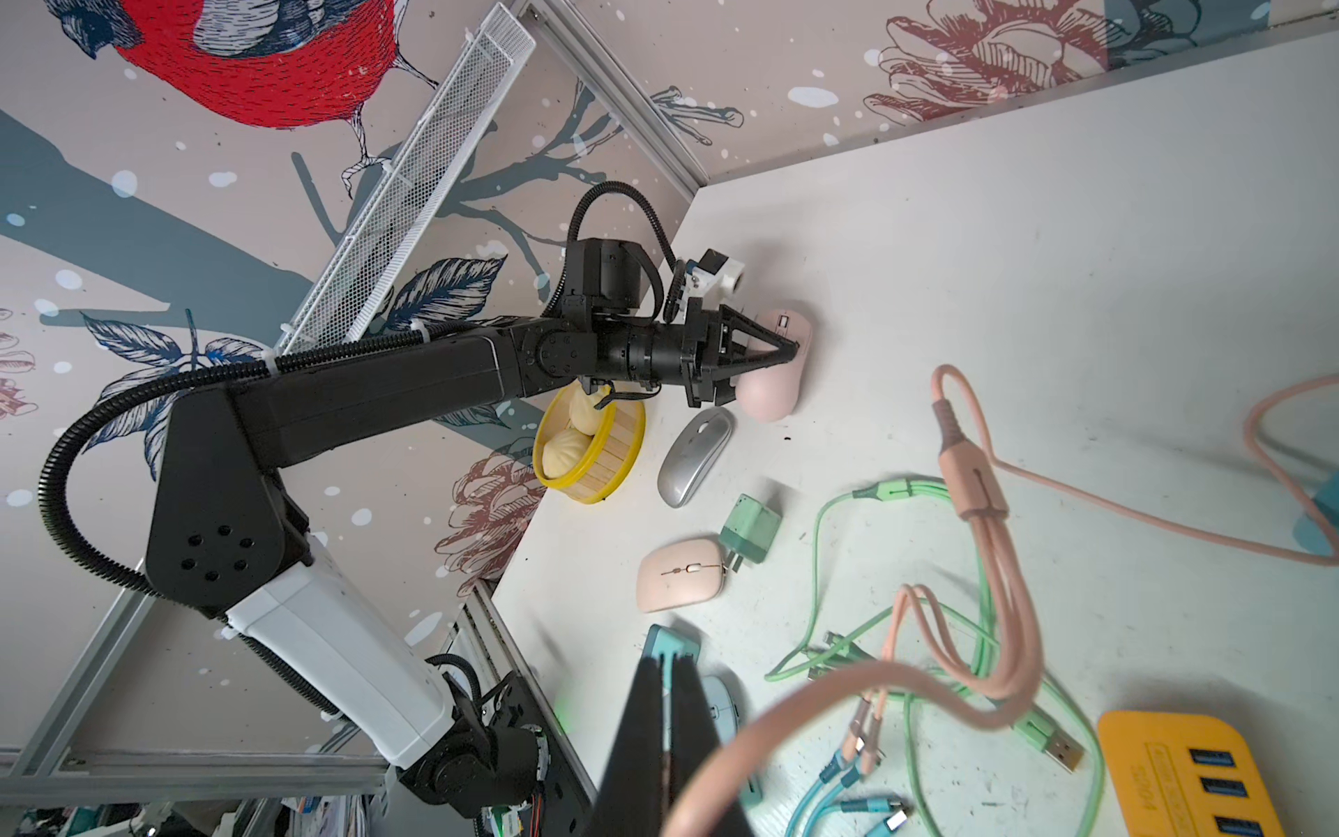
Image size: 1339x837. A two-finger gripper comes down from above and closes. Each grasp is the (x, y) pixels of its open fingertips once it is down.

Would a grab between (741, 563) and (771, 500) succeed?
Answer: Yes

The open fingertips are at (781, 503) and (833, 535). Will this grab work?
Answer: No

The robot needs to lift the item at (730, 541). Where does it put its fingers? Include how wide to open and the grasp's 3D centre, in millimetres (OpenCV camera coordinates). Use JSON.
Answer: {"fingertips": [[733, 579], [779, 485]], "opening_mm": 89, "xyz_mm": [82, 100, 425]}

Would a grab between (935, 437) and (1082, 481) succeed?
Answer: No

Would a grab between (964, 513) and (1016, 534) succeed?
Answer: No

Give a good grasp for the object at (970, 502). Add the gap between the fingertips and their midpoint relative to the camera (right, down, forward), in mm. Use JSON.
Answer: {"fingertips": [[962, 575], [1094, 626]], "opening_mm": 47, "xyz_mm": [154, 74, 202]}

